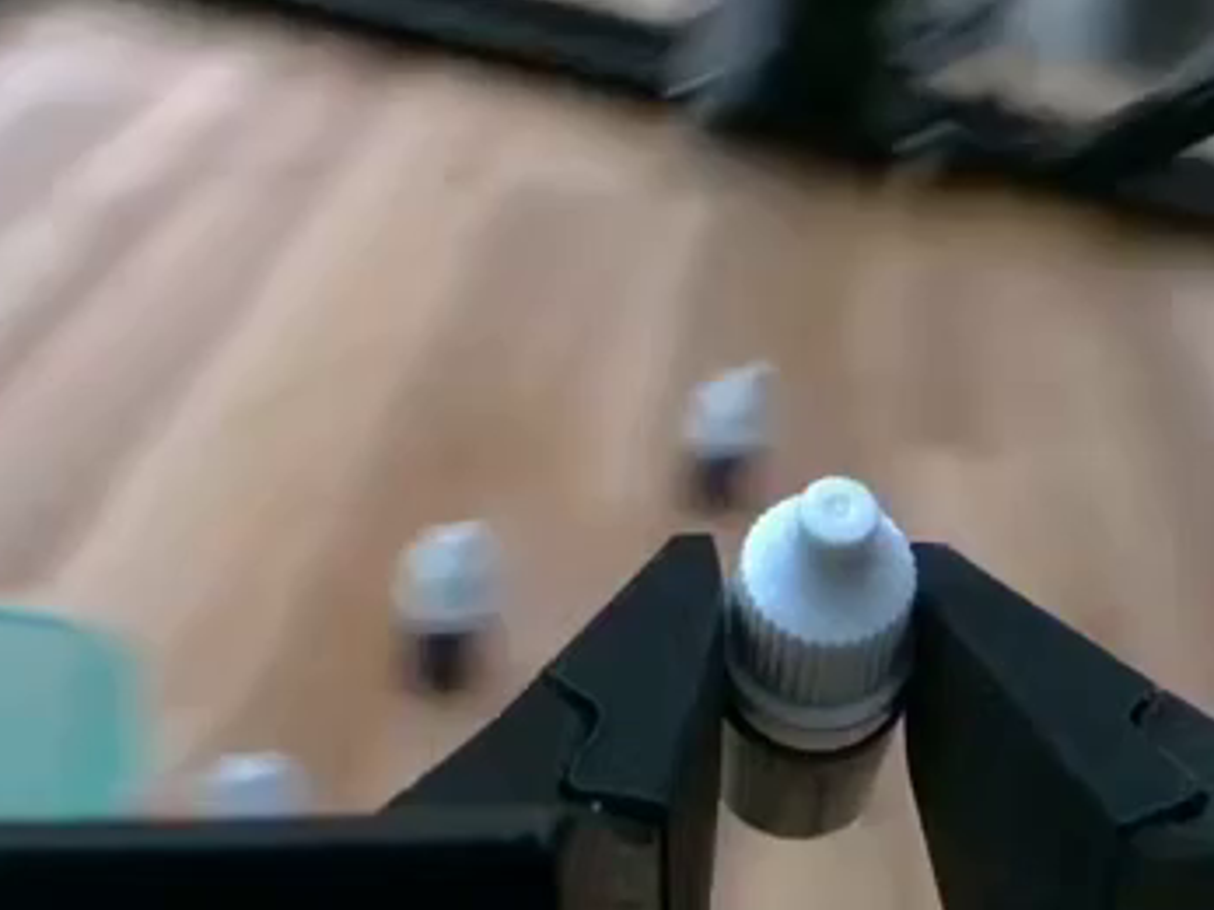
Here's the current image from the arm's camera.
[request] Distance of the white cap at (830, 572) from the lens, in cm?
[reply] Looks like 9.1 centimeters.
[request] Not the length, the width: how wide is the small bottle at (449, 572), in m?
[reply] Just about 0.023 meters.
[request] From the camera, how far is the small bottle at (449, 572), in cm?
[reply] 25.4 centimeters from the camera.
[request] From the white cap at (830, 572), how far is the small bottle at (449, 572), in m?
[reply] That's roughly 0.180 meters.
